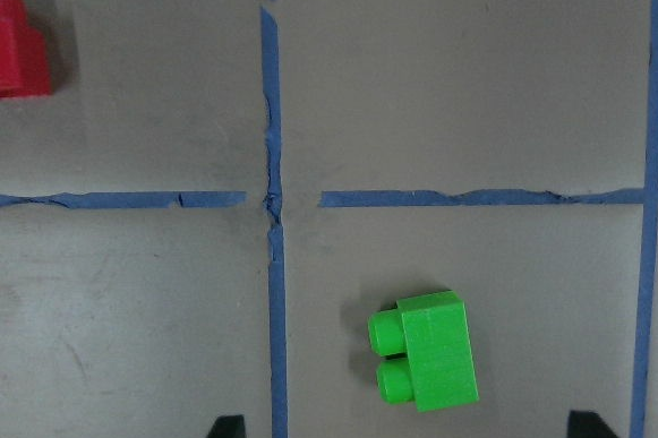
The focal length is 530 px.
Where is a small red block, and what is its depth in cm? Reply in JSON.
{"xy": [24, 59], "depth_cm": 28.2}
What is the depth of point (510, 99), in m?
0.318
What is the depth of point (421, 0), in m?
0.308
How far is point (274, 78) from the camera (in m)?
0.310
